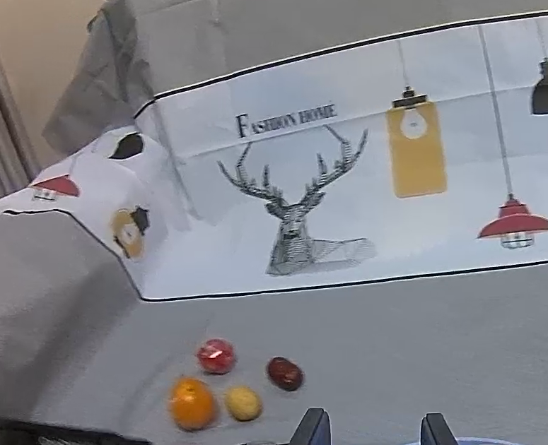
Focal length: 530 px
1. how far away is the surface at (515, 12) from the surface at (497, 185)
My estimate is 8.3 inches.
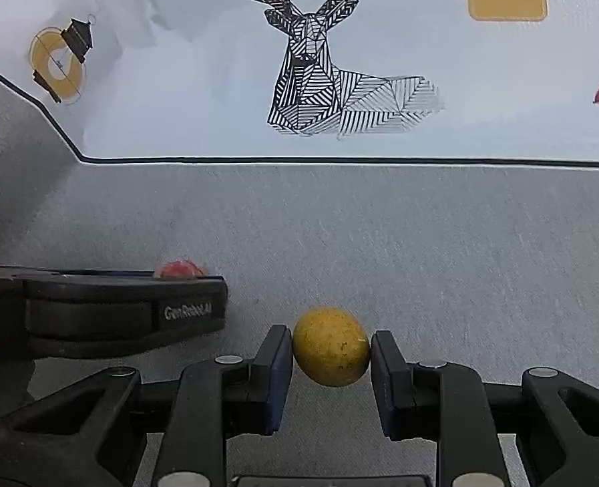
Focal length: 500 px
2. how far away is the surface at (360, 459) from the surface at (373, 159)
My estimate is 7.2 inches.
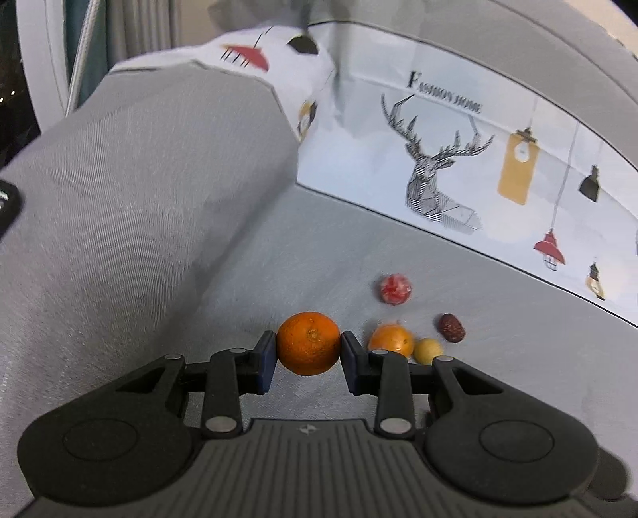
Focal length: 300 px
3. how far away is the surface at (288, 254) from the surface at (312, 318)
My estimate is 6.7 inches.
